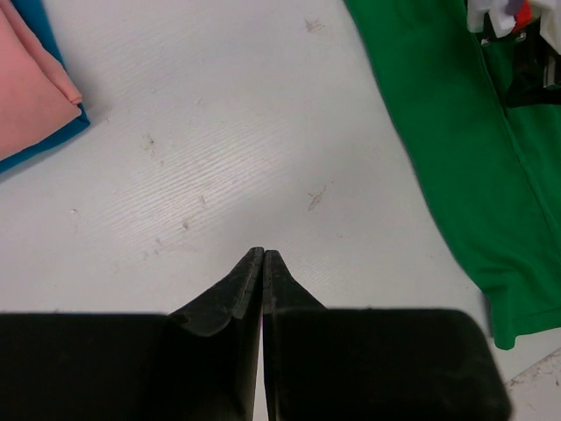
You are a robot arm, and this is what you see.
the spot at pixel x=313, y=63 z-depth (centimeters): 33.6
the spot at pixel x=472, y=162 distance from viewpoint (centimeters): 35.3
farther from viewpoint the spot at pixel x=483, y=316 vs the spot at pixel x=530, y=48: spot at pixel x=483, y=316
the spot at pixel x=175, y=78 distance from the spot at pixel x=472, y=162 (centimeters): 31.0
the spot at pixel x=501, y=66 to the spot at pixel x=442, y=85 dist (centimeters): 6.5
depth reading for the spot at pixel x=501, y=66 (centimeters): 34.6
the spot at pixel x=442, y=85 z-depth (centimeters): 34.5
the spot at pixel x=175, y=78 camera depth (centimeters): 32.4
